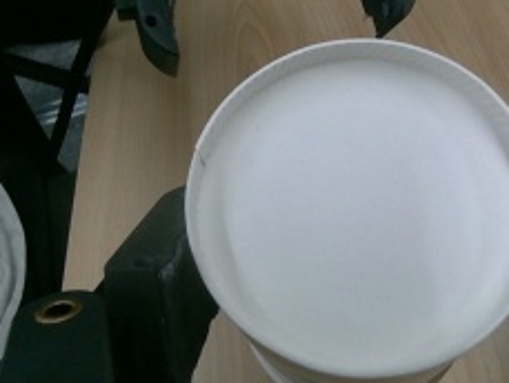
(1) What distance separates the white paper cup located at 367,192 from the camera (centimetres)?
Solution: 7.9 centimetres
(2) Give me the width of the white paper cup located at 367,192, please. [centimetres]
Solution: 5.5 centimetres
